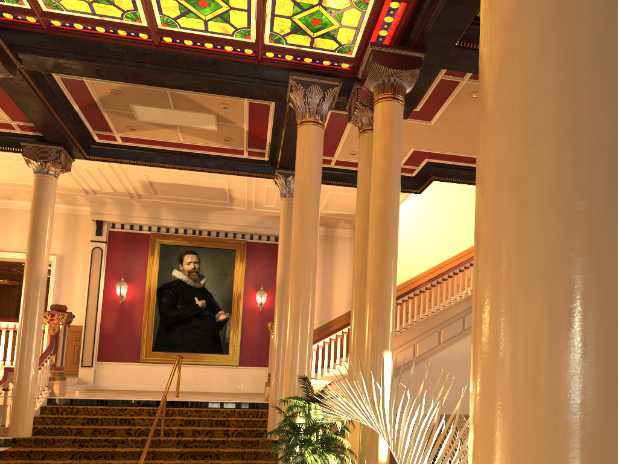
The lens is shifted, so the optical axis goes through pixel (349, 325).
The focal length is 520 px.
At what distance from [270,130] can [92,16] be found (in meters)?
3.21

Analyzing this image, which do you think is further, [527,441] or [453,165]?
[453,165]

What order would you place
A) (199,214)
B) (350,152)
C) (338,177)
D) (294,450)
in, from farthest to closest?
(199,214) > (338,177) > (350,152) > (294,450)

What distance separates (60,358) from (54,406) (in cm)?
95

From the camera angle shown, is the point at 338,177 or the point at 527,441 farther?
the point at 338,177

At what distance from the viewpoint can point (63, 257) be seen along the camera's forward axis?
13789 millimetres

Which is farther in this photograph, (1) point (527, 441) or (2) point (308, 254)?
(2) point (308, 254)

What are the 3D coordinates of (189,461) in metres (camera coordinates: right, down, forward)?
(-2.62, 2.24, 8.68)

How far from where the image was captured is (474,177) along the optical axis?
1020 cm

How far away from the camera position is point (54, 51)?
640 centimetres

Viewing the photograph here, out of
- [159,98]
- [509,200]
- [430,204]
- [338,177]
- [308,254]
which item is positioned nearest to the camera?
[509,200]

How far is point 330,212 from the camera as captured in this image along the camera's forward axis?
13.7 m

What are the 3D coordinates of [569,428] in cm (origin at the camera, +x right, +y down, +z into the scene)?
(40, 18, 95)

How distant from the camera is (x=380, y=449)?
225 inches

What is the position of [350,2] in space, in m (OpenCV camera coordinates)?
(-0.05, -3.50, 5.69)

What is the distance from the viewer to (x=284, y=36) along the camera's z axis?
249 inches

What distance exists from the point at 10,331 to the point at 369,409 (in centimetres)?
1070

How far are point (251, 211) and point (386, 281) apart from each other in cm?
891

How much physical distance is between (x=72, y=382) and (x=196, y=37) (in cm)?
956

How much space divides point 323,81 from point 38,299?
237 inches

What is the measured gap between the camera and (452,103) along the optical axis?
7778 mm

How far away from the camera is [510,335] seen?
102cm

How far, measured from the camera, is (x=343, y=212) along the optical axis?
537 inches
